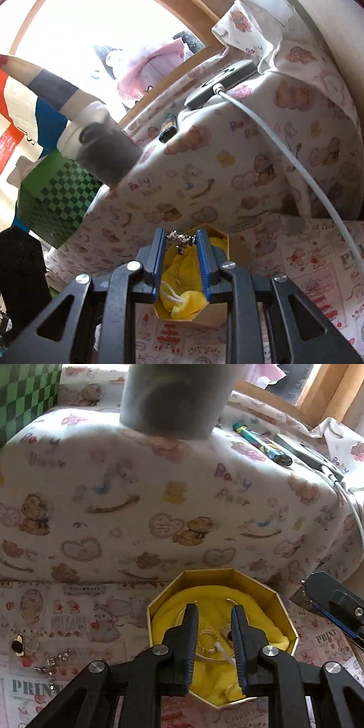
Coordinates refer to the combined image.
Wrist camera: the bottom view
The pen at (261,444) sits 0.168 meters from the camera.
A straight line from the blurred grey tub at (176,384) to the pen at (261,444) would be 0.102 meters long.
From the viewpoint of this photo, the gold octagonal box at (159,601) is 0.165 meters away.
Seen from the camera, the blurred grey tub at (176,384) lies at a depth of 0.102 meters.
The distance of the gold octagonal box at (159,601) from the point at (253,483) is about 0.117 meters.
